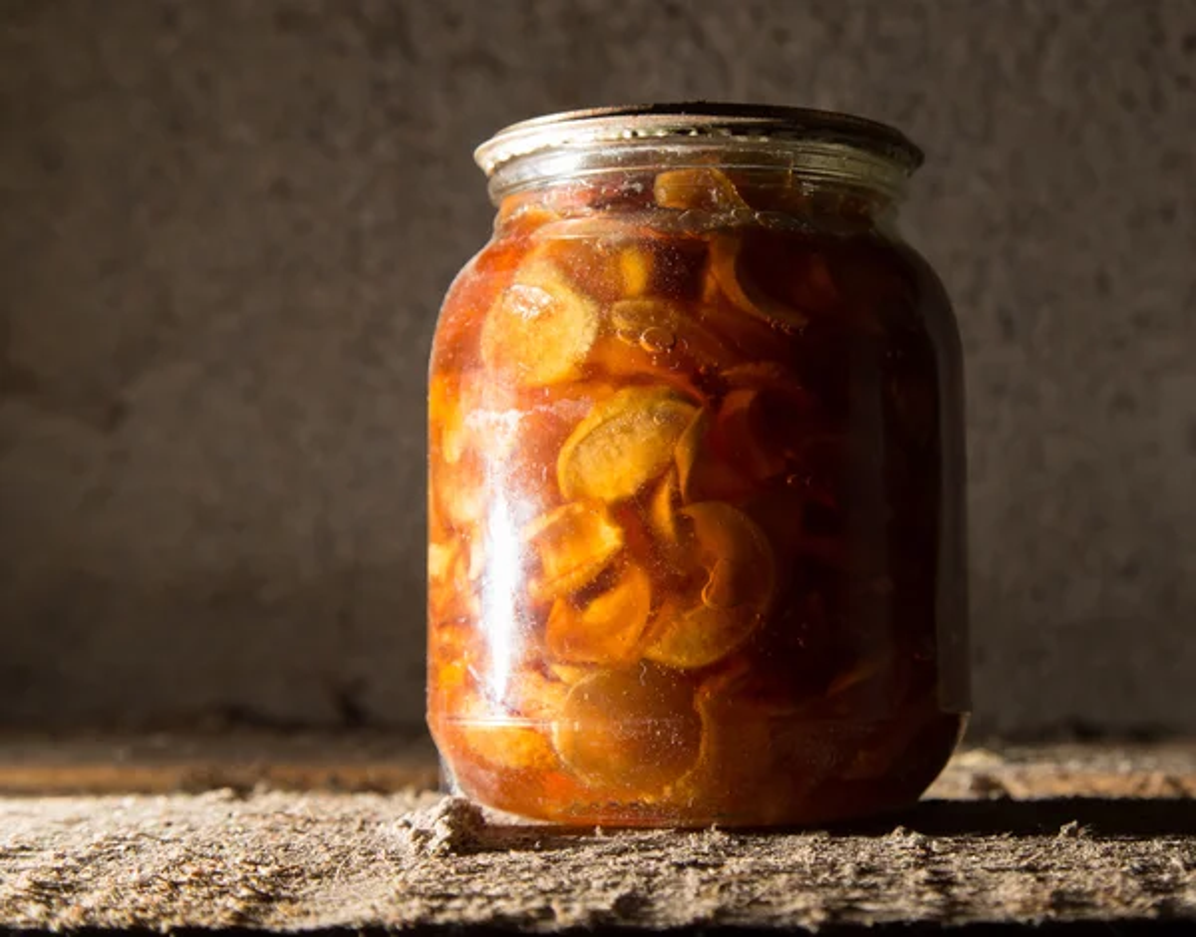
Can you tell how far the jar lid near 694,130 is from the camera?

Around 48.5 cm.

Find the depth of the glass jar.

Around 46.8 cm.

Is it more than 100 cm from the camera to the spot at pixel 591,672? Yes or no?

No.

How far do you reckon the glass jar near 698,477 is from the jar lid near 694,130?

Around 7.0 cm.

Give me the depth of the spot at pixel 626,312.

Around 47.5 cm.

